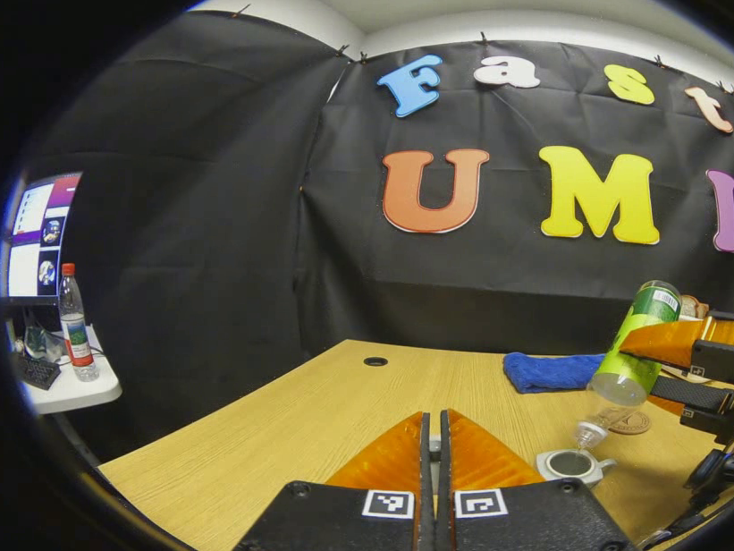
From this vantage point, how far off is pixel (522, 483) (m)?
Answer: Pixel (522, 483) sits about 0.061 meters away.
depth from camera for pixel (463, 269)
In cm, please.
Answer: I'd say 70.9 centimeters.
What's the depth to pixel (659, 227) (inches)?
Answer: I'd say 17.3 inches.
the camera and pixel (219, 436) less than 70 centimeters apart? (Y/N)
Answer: Y
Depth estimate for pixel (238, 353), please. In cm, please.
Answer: It's 75.2 centimeters away.
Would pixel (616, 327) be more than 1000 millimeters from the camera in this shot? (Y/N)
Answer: N
